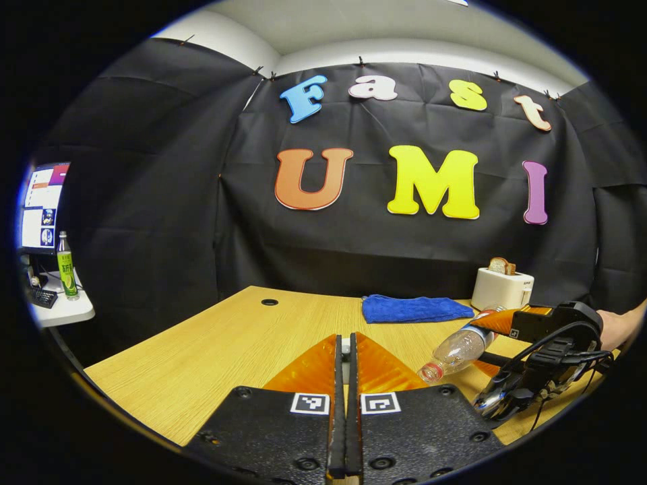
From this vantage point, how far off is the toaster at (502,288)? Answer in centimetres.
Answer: Around 41.7 cm.
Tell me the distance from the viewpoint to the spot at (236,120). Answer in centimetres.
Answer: The depth is 78.8 cm.
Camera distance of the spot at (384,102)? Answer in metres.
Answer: Looks like 0.684 m.
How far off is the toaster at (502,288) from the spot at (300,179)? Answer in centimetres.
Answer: Straight line: 77.7 cm.
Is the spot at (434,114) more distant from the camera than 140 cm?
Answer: No
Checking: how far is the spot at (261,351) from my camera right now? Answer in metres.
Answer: Maybe 0.324 m.
